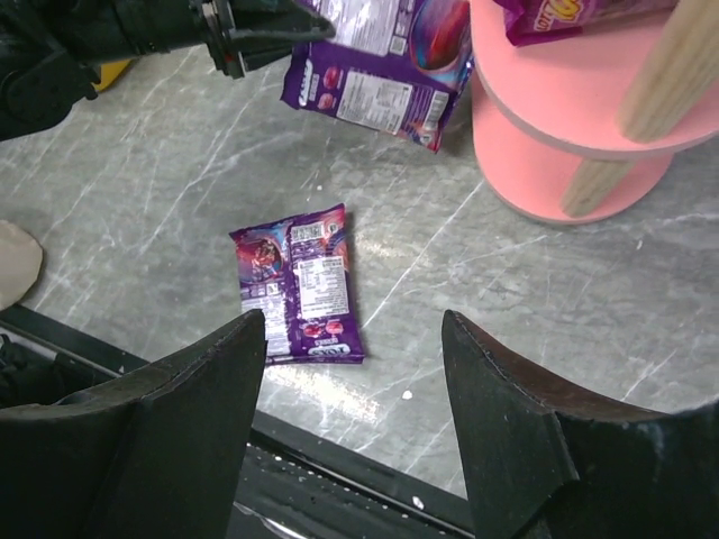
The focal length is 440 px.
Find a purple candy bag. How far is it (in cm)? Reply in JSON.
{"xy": [293, 258], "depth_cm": 46.0}
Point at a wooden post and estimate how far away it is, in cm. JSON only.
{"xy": [680, 67], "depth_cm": 18.0}
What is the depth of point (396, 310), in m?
0.46
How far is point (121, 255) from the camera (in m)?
0.56
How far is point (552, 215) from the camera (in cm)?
40.6
